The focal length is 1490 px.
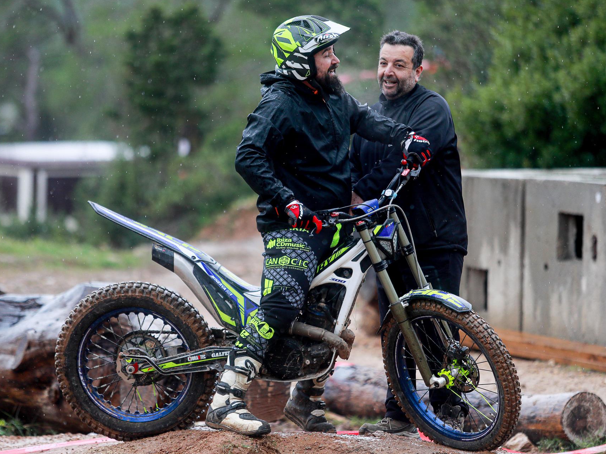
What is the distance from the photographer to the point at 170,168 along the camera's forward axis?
43027 mm

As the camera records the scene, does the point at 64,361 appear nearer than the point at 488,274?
Yes

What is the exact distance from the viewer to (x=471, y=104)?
20.1 metres

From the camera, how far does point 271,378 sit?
7.72 metres

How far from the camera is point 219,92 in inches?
1965

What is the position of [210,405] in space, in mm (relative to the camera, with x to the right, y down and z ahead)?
(-475, 921, 7666)

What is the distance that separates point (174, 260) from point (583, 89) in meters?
10.5

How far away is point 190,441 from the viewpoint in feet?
24.0

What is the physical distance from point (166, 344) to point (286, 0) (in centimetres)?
3750

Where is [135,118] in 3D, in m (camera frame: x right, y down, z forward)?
(-4.68, -3.06, 41.70)

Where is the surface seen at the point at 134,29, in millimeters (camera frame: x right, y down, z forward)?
(-4951, -5819, 43758)

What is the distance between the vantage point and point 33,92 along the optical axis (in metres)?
75.4

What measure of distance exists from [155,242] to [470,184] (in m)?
8.00

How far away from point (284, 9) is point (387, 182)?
37.6 m

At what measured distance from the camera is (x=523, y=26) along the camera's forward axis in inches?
831

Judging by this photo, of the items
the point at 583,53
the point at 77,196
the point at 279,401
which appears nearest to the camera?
the point at 279,401

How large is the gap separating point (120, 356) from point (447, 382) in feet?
5.84

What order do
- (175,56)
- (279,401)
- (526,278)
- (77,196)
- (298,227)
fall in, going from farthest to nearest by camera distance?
(77,196) → (175,56) → (526,278) → (279,401) → (298,227)

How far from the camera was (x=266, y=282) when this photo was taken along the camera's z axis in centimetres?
747

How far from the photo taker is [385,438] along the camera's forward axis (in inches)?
311

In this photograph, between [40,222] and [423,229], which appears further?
[40,222]

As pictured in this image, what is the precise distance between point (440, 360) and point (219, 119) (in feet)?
137

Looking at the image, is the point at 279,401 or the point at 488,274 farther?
the point at 488,274
